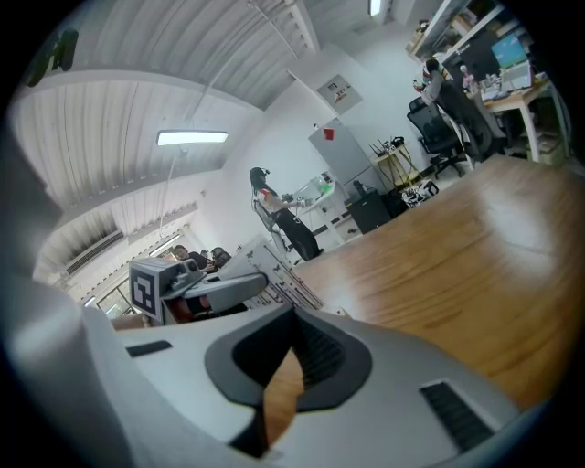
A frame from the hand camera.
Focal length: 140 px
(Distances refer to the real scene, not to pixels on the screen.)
Estimate the distance that separates the spot at pixel (247, 167) and the spot at pixel (254, 130). approx. 0.83m
Depth ordering question: the spot at pixel (179, 170) in front of the spot at pixel (195, 245) relative to the camera? Write 1 for yes and 0 for no. 1
What margin of depth does the spot at pixel (254, 130) have over the spot at pixel (270, 254)? approx. 2.26m
What distance is the spot at pixel (200, 203) from the camera at? approx. 3.98m
What is the true 3D distance from the spot at pixel (195, 245) to the spot at pixel (200, 203)? approx. 1.70m
